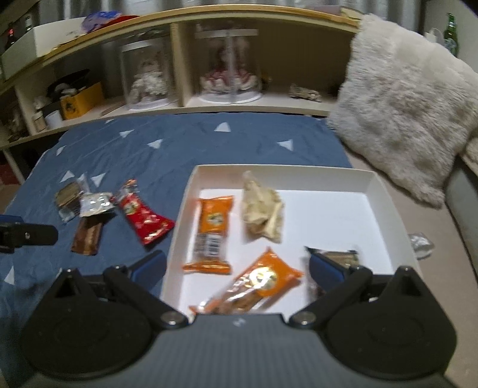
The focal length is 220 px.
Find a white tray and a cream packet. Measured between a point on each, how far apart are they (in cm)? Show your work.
White tray: pixel (385, 194), depth ≈ 31.0 cm
Cream packet: pixel (261, 213), depth ≈ 29.8 cm
Difference across the image ≈ 21.4 cm
Depth difference = 31.0 - 29.8 = 1.2 cm
Distance = sqrt(difference across the image^2 + depth difference^2) = sqrt(21.4^2 + 1.2^2) = 21.4 cm
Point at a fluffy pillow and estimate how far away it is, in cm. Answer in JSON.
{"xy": [409, 98], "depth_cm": 30.2}
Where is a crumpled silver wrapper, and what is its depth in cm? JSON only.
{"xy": [421, 242], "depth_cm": 29.6}
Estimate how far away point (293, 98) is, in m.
0.620
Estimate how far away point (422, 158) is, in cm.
33.1
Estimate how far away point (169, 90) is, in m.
0.583
